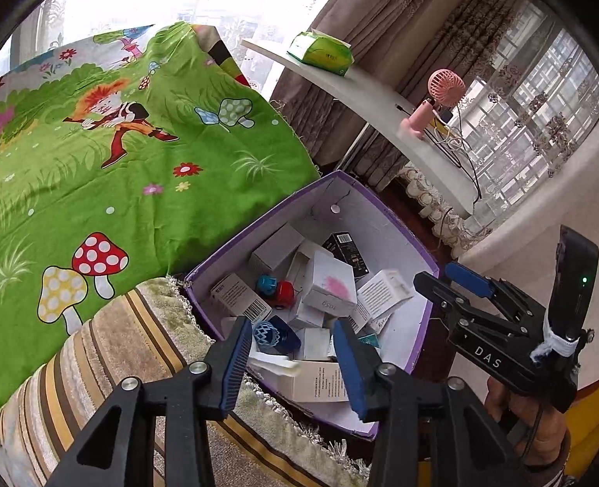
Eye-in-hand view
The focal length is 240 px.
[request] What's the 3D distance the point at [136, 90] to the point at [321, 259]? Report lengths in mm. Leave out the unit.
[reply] 444
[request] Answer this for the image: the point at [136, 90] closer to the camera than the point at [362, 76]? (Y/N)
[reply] Y
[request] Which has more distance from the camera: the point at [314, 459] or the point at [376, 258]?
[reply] point at [376, 258]
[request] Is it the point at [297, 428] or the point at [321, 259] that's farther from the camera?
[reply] point at [321, 259]
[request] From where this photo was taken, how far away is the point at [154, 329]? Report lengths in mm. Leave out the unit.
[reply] 125
